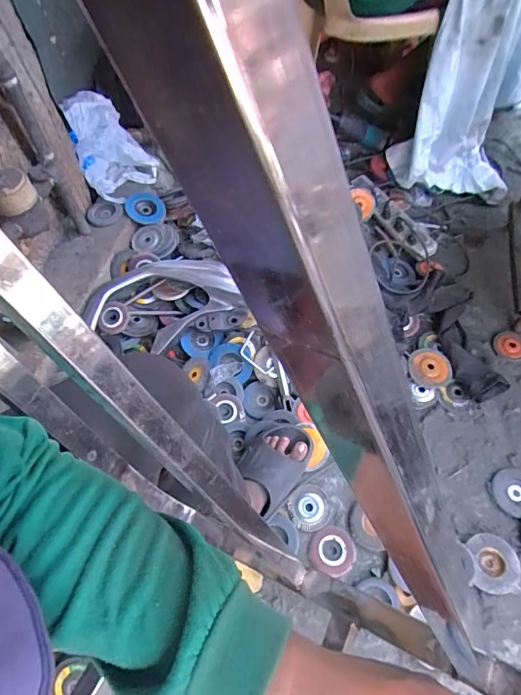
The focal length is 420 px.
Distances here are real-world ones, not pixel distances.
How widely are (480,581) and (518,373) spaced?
457 millimetres

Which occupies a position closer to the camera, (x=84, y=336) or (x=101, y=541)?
(x=84, y=336)

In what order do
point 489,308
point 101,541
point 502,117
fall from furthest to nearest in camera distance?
point 502,117 → point 489,308 → point 101,541

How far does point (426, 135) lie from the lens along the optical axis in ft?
3.798

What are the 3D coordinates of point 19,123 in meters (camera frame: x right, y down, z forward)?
(-0.482, -0.447, 0.850)

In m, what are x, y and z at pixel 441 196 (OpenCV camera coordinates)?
(0.550, -0.460, 1.292)

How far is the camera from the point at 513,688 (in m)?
0.277

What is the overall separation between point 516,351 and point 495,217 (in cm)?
44.9

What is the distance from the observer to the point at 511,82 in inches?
49.56

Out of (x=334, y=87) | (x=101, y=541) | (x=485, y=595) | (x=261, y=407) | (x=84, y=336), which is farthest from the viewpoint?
(x=334, y=87)

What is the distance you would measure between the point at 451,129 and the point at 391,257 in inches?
18.10

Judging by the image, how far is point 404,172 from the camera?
4.196 ft

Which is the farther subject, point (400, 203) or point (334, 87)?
point (334, 87)

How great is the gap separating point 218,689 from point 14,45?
1032mm

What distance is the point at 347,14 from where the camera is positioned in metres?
1.040

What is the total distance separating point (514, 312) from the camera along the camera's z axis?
1.015 meters

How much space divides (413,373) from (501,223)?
57.7 cm

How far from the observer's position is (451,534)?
2.690 feet

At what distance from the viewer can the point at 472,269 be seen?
3.685 feet

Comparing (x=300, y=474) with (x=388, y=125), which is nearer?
(x=300, y=474)

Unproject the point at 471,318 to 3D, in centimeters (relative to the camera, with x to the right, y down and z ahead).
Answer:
(52.5, -7.1, 105.9)

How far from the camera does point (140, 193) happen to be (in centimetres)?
114.5

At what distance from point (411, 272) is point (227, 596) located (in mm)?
1035
